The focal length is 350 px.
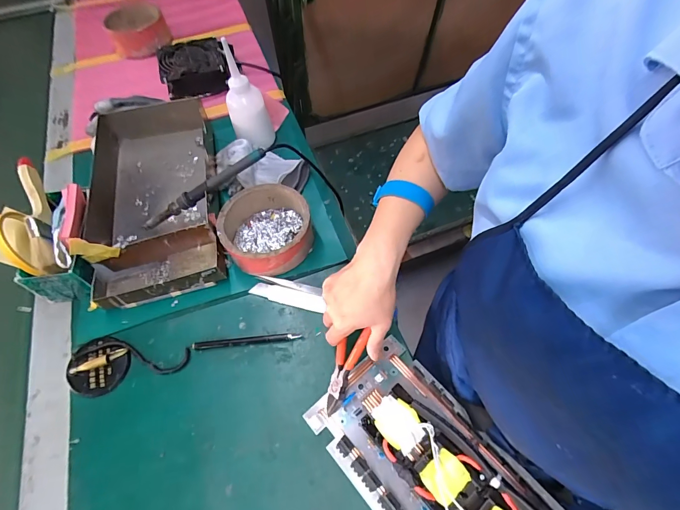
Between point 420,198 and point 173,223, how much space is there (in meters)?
0.368

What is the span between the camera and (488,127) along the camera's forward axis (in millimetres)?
271

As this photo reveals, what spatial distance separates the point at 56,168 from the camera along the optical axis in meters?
0.599

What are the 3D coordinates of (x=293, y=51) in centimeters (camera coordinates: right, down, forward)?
(-13.0, -57.1, 99.3)

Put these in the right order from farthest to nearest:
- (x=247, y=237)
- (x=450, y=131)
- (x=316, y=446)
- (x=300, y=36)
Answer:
1. (x=300, y=36)
2. (x=247, y=237)
3. (x=316, y=446)
4. (x=450, y=131)

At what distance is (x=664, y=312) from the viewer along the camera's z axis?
0.523ft

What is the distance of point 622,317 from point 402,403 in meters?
0.230

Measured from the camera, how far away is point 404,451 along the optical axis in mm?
344

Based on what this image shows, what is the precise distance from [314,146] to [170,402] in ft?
3.748

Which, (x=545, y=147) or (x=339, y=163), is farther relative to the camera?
(x=339, y=163)

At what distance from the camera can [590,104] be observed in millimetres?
194

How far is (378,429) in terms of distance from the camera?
350 mm

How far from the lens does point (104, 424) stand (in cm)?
39.8

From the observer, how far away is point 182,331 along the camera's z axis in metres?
0.451

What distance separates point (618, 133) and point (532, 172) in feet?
0.156

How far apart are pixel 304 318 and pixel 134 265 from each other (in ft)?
0.782

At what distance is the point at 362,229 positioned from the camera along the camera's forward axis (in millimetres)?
1192

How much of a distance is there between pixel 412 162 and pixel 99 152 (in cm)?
51.7

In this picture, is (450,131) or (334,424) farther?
(334,424)

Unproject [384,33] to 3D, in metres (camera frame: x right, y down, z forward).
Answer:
(0.142, -0.705, 1.129)

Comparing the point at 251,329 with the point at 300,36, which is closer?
the point at 251,329

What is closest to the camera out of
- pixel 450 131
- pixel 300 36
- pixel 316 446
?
pixel 450 131

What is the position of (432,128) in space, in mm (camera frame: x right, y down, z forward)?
(86, -118, 329)
